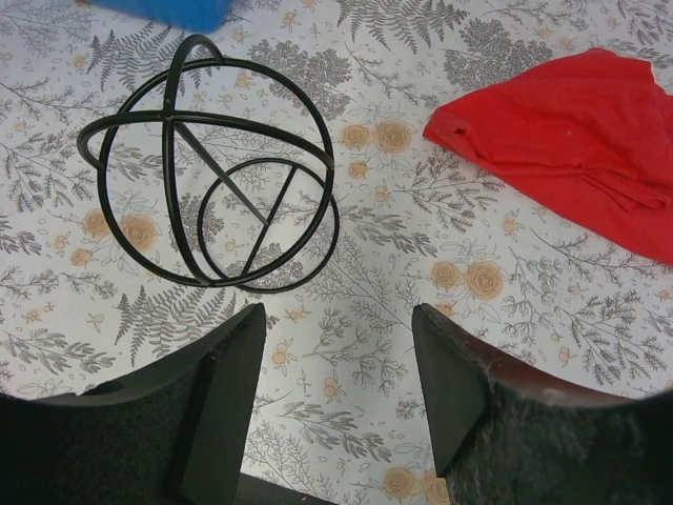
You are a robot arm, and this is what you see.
I need to move sideways to line up with the blue bin at 202,16, and the move is 0.148 m left.
Relative to my fingers, the red cloth at 575,132 is on my right.
Along where the gripper points, the separation between its tips and the red cloth at 575,132 is 0.294 m.
